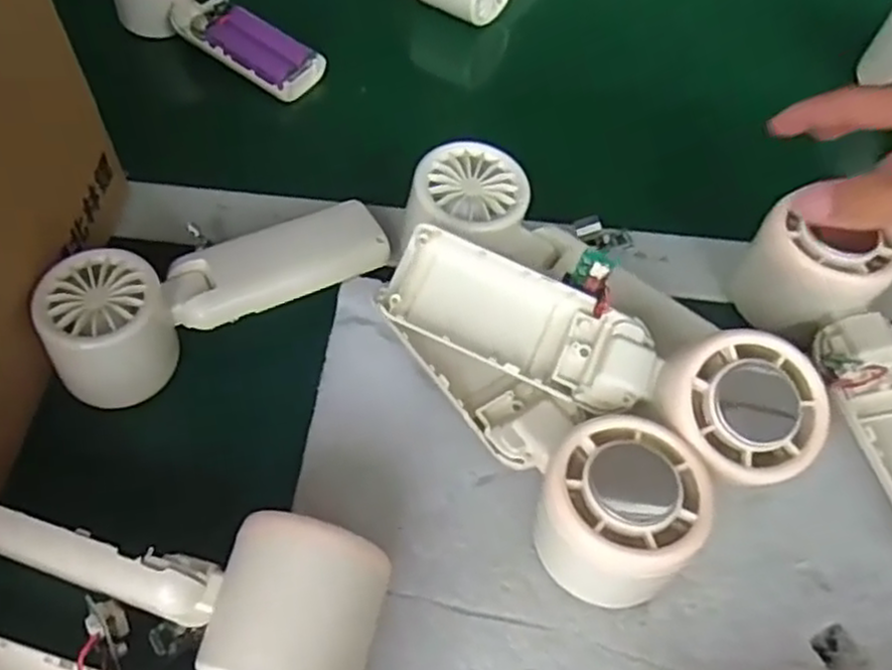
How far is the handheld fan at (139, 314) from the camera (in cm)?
36.0
